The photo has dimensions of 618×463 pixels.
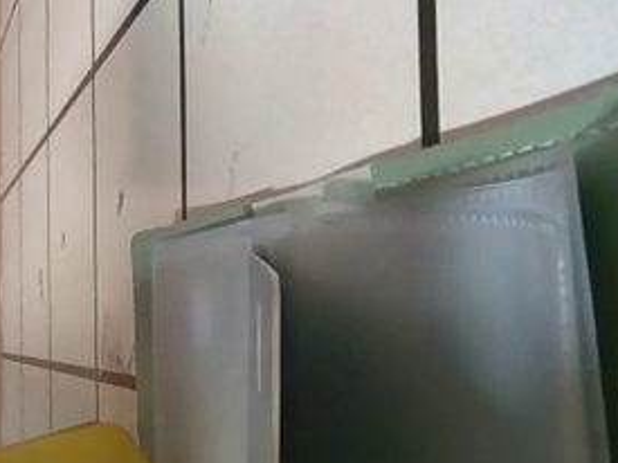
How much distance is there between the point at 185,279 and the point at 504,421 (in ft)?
0.294

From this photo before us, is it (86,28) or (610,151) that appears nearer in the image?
(610,151)

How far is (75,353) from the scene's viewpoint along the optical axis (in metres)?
0.322

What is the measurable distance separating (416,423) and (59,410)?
0.933 ft

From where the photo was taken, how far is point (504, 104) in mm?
95

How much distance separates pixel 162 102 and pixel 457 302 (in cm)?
14.0

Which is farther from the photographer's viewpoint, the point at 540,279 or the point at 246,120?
the point at 246,120

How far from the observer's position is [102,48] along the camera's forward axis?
0.923 feet

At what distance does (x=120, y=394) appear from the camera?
253mm

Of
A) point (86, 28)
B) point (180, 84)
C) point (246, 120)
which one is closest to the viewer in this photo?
point (246, 120)

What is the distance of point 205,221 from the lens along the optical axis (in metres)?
0.157

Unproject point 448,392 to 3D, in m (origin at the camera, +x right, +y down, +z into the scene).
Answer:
(0.014, 0.017, 0.093)

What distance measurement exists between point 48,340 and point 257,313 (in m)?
0.267

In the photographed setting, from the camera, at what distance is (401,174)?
106 millimetres

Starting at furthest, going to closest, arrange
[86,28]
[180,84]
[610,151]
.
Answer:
[86,28] → [180,84] → [610,151]

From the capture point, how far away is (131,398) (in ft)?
0.793

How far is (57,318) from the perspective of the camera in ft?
1.184

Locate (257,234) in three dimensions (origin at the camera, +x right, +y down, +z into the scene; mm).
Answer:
(-8, 1, 139)

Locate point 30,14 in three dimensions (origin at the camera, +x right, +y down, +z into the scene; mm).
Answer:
(-139, -108, 442)

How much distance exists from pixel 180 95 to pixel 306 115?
0.228 ft

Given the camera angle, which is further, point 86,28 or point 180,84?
point 86,28

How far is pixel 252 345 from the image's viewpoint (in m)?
0.138

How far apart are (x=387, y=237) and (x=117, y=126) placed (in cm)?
17.1
